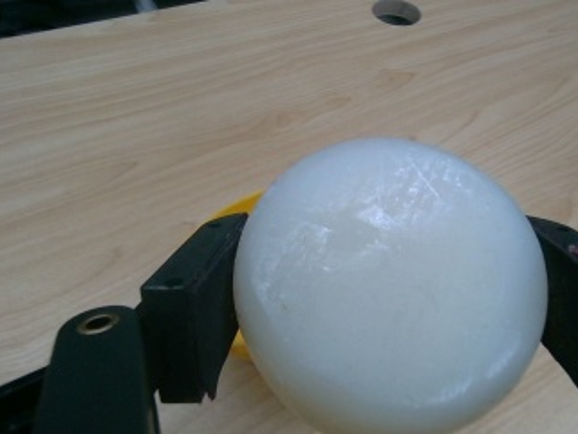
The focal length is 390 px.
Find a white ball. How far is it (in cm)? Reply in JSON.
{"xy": [392, 297], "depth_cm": 7.1}
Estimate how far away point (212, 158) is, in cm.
26.7
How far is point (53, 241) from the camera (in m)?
0.22
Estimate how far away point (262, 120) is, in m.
0.29
